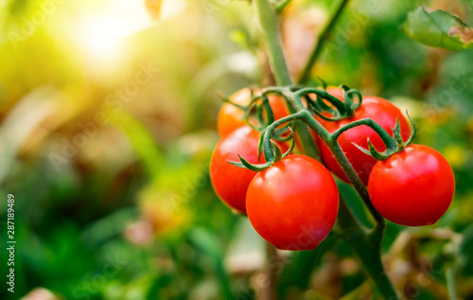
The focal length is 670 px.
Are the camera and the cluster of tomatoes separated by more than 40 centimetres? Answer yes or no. no
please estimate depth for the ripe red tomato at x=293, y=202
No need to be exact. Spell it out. twenty-five centimetres
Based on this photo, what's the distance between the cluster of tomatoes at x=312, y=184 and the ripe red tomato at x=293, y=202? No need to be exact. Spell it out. one centimetre
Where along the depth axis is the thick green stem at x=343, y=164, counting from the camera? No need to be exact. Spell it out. twenty-five centimetres
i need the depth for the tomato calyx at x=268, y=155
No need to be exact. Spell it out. twenty-six centimetres
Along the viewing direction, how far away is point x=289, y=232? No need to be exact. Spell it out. twenty-five centimetres
